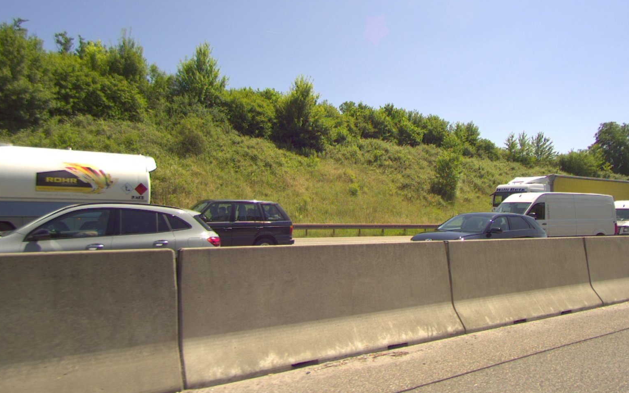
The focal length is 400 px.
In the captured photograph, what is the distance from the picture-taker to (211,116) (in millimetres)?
36128

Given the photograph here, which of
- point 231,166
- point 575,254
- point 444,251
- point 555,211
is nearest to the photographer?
point 444,251

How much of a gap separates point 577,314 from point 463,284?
6.70ft

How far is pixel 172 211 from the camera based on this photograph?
6.59 m

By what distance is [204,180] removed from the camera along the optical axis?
28.1m

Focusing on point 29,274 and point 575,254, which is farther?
point 575,254

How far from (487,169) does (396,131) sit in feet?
39.6

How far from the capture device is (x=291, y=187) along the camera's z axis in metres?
31.5

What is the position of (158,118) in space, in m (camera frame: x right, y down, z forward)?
(-13.08, -6.30, 33.62)

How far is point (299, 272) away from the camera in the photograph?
418cm

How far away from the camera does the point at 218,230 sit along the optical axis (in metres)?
6.89

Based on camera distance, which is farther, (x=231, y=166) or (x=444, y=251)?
(x=231, y=166)

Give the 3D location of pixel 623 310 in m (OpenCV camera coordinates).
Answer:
(4.78, 1.69, 6.32)

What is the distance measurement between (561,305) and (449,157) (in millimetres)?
36432

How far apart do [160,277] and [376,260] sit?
2.46m

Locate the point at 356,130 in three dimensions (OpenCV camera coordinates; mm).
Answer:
(4768, -7237, 46742)

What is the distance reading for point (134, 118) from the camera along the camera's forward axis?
32525 mm

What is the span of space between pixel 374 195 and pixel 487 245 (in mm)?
28908

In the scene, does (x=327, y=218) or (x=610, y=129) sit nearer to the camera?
(x=327, y=218)

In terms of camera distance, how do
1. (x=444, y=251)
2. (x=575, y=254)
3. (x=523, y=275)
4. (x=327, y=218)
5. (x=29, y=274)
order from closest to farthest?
(x=29, y=274)
(x=444, y=251)
(x=523, y=275)
(x=575, y=254)
(x=327, y=218)

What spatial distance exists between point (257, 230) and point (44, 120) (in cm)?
2502

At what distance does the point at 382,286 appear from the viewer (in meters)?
4.71

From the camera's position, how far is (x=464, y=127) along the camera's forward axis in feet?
196
